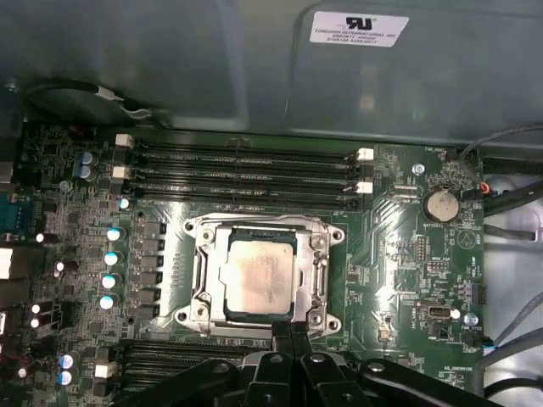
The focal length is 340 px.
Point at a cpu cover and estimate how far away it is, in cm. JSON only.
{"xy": [321, 269], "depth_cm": 20.6}
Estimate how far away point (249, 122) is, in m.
0.21
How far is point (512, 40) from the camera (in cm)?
10.9
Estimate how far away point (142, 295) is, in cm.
20.3
